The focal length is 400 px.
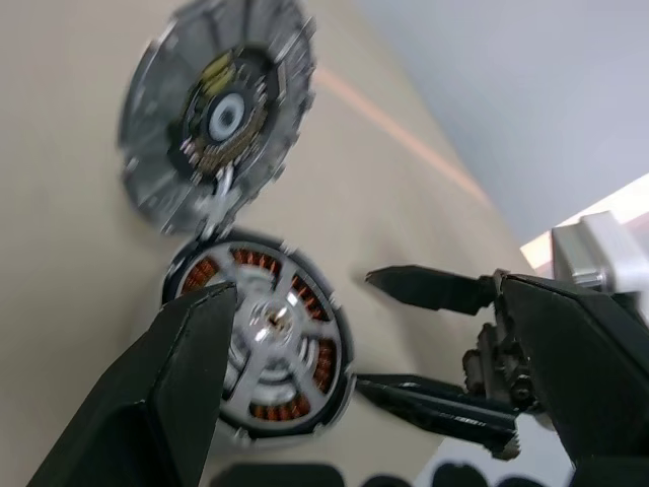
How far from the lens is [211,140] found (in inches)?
5.64

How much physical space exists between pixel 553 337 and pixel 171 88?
0.115 meters

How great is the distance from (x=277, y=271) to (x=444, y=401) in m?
0.096

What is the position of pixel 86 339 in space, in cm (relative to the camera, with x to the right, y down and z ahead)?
(-7.5, 2.9, 12.5)

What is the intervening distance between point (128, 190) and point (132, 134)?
0.057ft

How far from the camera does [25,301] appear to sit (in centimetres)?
11.8

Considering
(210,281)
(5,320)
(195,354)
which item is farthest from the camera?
(210,281)

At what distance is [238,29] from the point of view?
0.398 ft

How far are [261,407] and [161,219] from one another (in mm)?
73

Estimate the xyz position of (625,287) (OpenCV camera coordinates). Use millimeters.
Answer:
(116, 16, 151)

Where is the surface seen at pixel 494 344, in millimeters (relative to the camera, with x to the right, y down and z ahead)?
(92, 53, 215)

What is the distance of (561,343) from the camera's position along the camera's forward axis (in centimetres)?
7.8

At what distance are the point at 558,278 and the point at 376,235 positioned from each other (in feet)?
0.464

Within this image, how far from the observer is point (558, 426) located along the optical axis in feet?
0.262

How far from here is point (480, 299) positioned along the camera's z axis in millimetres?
246

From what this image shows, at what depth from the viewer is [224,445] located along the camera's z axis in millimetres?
128

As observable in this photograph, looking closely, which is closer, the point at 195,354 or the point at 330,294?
the point at 195,354

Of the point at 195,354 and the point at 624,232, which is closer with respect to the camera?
the point at 195,354

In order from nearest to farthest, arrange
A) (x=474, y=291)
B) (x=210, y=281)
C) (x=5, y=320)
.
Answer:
(x=5, y=320) < (x=210, y=281) < (x=474, y=291)

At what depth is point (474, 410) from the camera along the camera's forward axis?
7.07 inches

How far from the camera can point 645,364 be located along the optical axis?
6.0cm

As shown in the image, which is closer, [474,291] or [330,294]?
[330,294]

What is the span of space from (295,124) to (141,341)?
130mm
